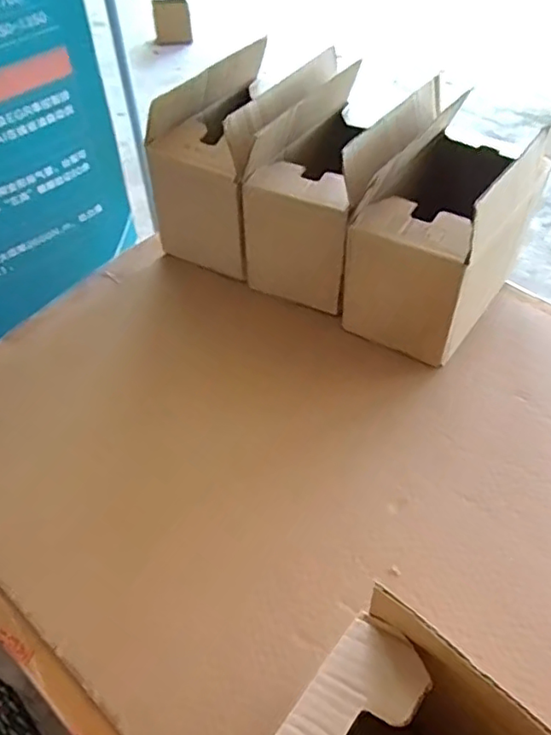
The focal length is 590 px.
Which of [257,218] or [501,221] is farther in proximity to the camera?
[257,218]

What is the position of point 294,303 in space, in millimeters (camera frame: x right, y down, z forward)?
(25, -83, 772)

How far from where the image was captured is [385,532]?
22.58 inches

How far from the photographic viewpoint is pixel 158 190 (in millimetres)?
745

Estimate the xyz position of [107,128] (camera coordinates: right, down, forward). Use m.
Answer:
(-0.277, -0.395, 0.970)

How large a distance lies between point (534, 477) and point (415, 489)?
4.80 inches

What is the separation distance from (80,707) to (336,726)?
27.3cm

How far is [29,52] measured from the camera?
81.9 centimetres

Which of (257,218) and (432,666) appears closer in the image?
(432,666)

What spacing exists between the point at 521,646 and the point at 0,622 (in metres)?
0.451

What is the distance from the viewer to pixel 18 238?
0.962 m

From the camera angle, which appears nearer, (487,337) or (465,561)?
(465,561)

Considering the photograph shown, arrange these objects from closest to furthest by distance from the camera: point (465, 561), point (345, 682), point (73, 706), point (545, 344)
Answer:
point (345, 682) → point (73, 706) → point (465, 561) → point (545, 344)

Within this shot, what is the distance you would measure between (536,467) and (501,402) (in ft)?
0.282

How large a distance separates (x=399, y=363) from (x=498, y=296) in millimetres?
170

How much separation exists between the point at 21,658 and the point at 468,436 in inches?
18.97

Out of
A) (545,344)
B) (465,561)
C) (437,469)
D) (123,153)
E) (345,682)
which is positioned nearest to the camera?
(345,682)

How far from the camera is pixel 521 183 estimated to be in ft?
1.955

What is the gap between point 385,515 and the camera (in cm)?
58.5

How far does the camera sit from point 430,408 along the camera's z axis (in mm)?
666

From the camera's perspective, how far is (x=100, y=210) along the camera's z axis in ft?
3.448

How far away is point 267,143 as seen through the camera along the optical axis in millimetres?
641

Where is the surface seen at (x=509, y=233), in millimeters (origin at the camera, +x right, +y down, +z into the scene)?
(250, -144, 629)
